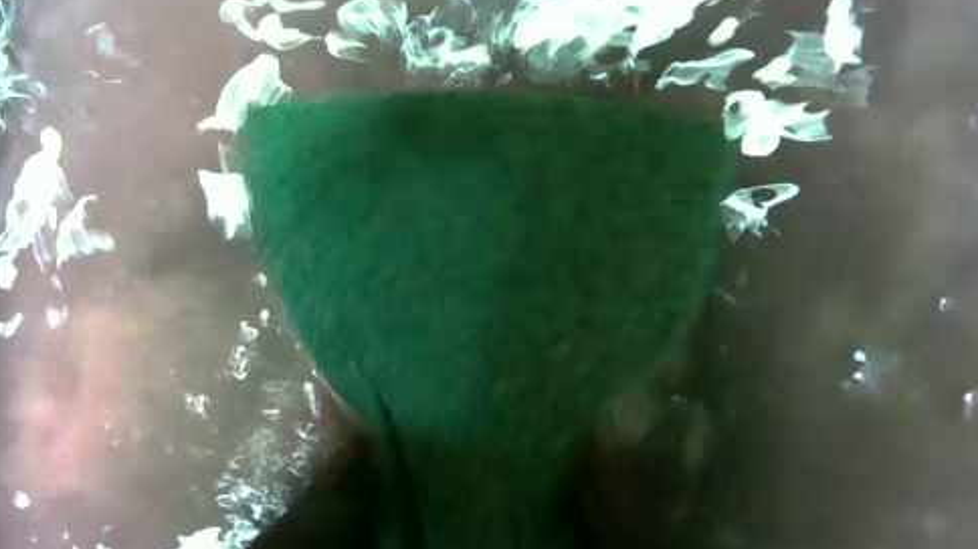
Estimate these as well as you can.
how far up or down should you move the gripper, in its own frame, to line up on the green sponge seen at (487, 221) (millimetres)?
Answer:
Move 30 mm up.
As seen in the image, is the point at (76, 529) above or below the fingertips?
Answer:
The point at (76, 529) appears below the fingertips in the image.
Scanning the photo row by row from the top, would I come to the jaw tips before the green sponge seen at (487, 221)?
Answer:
No.
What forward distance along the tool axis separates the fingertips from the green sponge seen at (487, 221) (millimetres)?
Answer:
12 mm or so.
